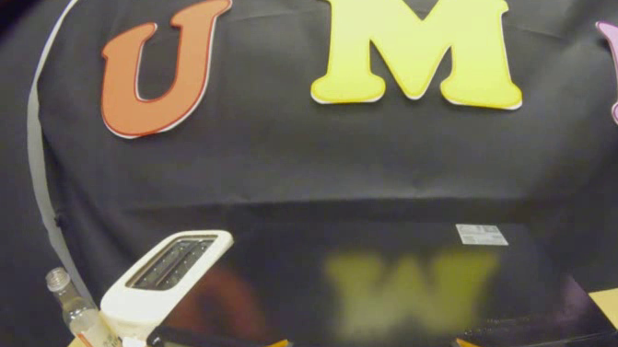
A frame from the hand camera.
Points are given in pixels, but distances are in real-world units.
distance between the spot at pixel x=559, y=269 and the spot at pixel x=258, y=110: 18.5 inches
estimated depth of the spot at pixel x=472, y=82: 16.4 inches
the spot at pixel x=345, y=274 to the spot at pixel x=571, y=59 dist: 23.6 inches
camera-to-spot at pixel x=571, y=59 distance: 14.0 inches
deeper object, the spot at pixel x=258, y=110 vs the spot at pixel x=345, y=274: the spot at pixel x=258, y=110
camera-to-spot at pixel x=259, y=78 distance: 18.4 inches
